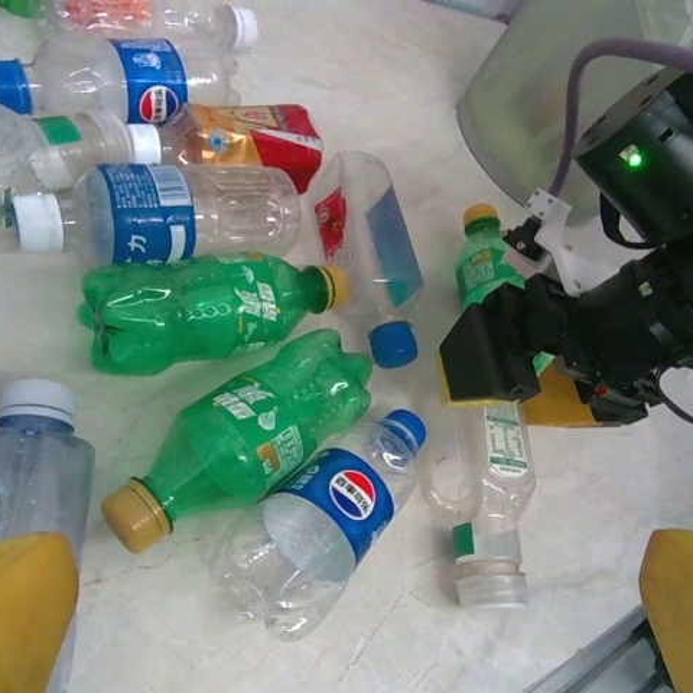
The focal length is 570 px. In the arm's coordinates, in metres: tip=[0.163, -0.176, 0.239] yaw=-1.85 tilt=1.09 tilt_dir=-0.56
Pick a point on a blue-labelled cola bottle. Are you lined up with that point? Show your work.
Blue-labelled cola bottle: at (332, 513)
Spot straight below the gripper: (123, 655)
Gap right in the image ≈ 0.076 m
Gap up in the image ≈ 0.061 m
Image right, in the arm's axes = (cos(yaw), sin(yaw)) = (cos(-1.85), sin(-1.85)) = (-0.276, -0.961)
Image up, in the arm's axes = (-sin(yaw), cos(yaw)) = (0.961, -0.276)
Move = gap right * image right + gap up * image up = 0.076 * (-0.276, -0.961) + 0.061 * (0.961, -0.276) = (0.038, -0.090) m
New position = tip + move = (0.163, -0.176) + (0.038, -0.090) = (0.201, -0.266) m
Distance to move = sqrt(0.038^2 + (-0.090)^2) = 0.098 m
Lined up (within 0.02 m)? 0.098 >= 0.02, so no
